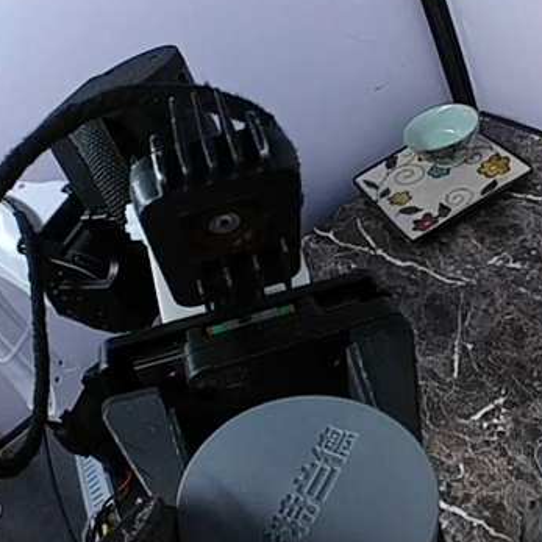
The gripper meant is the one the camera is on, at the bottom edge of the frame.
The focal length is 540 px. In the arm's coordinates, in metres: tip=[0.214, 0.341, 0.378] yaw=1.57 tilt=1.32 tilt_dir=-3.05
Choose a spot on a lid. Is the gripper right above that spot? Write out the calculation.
Lid: at (306, 500)
Spot straight below the gripper: (351, 527)
Gap right in the picture ≈ -0.007 m
Gap up in the picture ≈ 0.005 m
Picture right, in the arm's axes = (cos(yaw), sin(yaw)) = (cos(1.57), sin(1.57)) = (0.001, 1.000)
Picture up, in the arm's axes = (-sin(yaw), cos(yaw)) = (-1.000, 0.001)
Move = gap right · picture right + gap up · picture up = -0.007 · (0.001, 1.000) + 0.005 · (-1.000, 0.001) = (-0.005, -0.007) m
Target = tip + move = (0.214, 0.341) + (-0.005, -0.007) = (0.209, 0.334) m
Distance to move = √((-0.005)² + (-0.007)²) = 0.009 m
Lined up (within 0.02 m)? 0.009 < 0.02, so yes
